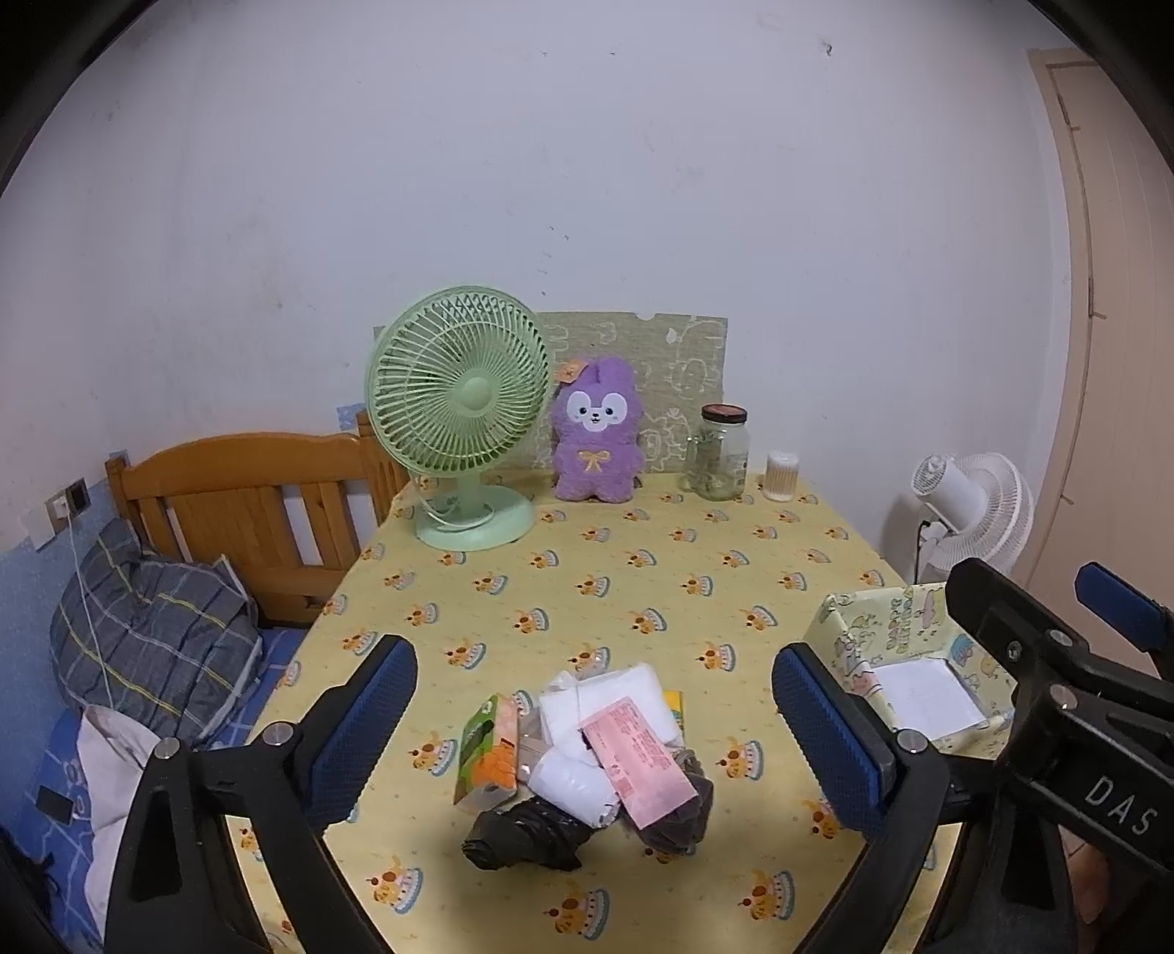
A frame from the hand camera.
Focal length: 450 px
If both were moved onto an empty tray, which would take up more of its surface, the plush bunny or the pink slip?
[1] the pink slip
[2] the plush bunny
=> 2
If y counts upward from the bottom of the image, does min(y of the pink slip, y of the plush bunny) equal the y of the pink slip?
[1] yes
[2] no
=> 1
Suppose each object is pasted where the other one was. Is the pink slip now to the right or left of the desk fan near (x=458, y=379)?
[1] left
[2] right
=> 1
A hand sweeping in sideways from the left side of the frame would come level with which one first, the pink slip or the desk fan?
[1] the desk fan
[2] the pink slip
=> 1
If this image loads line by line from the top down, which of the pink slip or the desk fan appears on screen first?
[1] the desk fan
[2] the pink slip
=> 1
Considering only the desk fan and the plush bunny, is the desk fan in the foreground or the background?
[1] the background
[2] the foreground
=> 2
